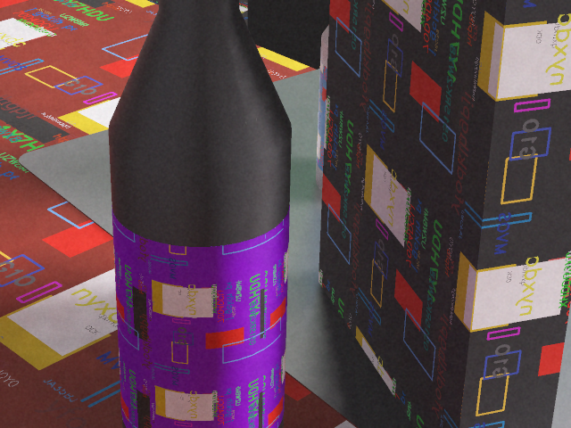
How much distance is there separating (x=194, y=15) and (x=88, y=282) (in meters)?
0.31

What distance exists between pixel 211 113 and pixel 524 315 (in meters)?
0.18

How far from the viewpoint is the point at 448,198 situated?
58.9cm

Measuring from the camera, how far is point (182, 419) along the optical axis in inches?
22.55

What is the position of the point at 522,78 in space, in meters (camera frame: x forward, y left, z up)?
(0.530, -0.096, 0.055)

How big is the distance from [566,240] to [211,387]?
0.17m

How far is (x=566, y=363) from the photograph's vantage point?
72.1 centimetres

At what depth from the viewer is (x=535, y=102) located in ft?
1.76

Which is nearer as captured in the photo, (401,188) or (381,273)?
(401,188)

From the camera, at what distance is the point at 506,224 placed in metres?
0.56

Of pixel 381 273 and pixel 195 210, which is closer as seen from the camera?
pixel 195 210

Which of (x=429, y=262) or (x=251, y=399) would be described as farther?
(x=429, y=262)

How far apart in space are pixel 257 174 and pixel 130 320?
3.62 inches

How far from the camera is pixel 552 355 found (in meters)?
0.61

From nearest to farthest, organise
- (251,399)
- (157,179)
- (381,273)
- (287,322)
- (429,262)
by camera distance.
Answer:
(157,179), (251,399), (429,262), (381,273), (287,322)

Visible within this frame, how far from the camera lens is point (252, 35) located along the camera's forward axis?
2.70 metres

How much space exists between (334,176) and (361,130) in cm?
5.8

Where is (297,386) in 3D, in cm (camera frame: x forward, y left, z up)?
(69.9, -0.6, -9.2)

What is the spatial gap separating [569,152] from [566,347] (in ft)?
0.69

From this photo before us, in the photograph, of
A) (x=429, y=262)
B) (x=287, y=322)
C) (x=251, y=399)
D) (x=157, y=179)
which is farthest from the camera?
(x=287, y=322)

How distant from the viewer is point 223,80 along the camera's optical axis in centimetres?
51.1

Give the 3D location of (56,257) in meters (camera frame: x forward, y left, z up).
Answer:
(0.809, 0.141, -0.027)

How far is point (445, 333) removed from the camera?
2.010 feet
